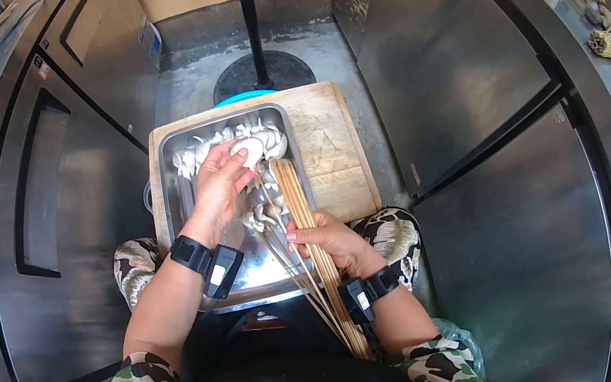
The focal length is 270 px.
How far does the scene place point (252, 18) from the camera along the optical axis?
662mm

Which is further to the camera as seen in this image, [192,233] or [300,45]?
[300,45]

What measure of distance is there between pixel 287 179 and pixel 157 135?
0.41m

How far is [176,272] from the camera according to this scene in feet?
0.95

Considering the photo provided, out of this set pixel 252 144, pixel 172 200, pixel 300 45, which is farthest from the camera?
pixel 300 45

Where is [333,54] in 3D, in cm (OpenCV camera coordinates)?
(13.6, -64.5, 114.2)

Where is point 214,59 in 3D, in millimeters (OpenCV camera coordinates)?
(-429, -617, 1098)

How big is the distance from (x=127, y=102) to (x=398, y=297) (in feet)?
2.68

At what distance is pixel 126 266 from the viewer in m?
0.39

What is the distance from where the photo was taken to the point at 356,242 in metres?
0.38

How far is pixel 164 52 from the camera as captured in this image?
1.00m

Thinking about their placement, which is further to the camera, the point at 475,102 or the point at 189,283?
the point at 475,102

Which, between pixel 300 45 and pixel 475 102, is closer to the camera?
pixel 475 102

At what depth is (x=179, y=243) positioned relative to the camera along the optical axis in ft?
1.02

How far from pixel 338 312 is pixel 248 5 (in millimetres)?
773

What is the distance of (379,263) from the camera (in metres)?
0.37

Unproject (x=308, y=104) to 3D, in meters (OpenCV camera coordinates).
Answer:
(0.007, -0.202, 0.606)

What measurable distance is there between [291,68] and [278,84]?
11.0 centimetres

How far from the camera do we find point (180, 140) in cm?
55.8

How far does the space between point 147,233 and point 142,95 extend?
1.492ft

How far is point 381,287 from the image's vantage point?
14.02 inches

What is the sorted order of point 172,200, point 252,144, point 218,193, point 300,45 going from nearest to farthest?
1. point 218,193
2. point 252,144
3. point 172,200
4. point 300,45

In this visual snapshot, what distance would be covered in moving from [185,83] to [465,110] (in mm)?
1117
